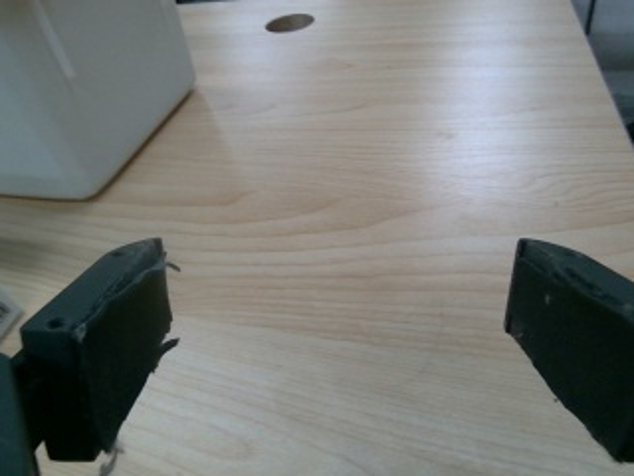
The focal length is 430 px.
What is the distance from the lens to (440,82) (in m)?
0.304

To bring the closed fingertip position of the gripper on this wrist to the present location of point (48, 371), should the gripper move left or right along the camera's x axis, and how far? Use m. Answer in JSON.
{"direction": "left", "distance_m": 0.045}

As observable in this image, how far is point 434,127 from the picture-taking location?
10.40 inches

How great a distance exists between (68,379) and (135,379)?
17 millimetres

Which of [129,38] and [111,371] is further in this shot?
[129,38]

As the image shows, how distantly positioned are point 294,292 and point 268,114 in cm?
16.0

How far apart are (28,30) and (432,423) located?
0.775ft

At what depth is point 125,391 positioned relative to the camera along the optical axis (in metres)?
0.075

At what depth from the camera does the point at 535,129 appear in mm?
251

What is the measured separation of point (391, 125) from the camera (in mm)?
273

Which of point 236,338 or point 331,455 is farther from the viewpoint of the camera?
point 236,338

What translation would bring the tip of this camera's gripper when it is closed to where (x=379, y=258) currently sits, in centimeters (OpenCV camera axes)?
(2.3, 0.3, 8.4)

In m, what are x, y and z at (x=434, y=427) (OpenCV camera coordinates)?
(0.039, 0.062, 0.143)

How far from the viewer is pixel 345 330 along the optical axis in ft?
0.566

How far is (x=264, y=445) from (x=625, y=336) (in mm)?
116

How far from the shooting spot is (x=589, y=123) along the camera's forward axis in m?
0.248

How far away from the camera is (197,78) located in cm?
36.1

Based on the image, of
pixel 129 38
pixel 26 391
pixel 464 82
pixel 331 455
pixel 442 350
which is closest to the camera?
pixel 26 391

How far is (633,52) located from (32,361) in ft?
6.638

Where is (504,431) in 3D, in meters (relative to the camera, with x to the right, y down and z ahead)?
(0.060, 0.062, 0.140)

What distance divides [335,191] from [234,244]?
0.062 metres

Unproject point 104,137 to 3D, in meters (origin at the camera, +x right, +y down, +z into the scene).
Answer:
(-0.126, -0.059, 0.249)

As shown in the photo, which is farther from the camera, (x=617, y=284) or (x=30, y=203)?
(x=30, y=203)

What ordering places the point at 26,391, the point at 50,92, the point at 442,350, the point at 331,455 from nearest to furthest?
the point at 26,391 → the point at 331,455 → the point at 442,350 → the point at 50,92

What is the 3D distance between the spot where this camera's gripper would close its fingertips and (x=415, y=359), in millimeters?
69

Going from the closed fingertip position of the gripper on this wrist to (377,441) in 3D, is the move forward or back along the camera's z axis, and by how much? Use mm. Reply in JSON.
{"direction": "forward", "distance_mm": 29}

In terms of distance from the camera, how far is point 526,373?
5.99 inches
